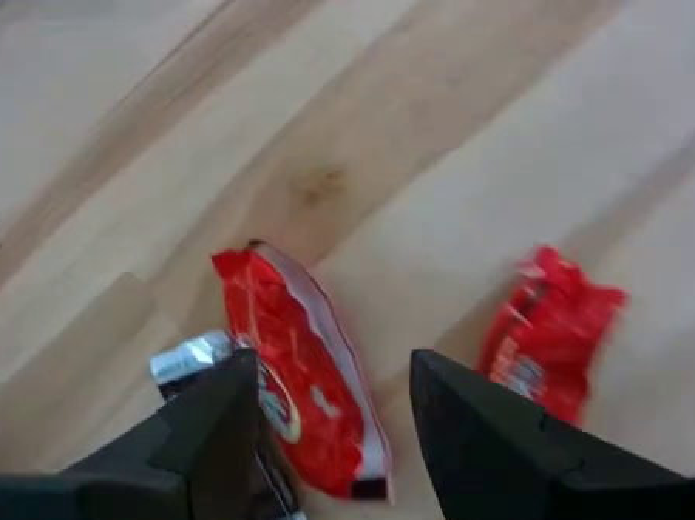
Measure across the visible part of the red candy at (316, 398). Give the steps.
True size: about 8.7 cm
Edges: (247, 246), (362, 499)
Apparent size = sqrt((362 - 247)^2 + (499 - 246)^2) = 278 px
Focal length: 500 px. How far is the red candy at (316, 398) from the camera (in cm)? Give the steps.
Depth = focal length * true size / apparent size = 500 * 8.7 / 278 = 15.6 cm
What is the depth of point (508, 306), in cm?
14.6
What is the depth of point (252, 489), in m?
0.169
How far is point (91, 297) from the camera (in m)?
0.178
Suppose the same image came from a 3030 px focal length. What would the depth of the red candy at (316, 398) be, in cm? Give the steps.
Depth = focal length * true size / apparent size = 3030 * 8.7 / 278 = 94.8 cm
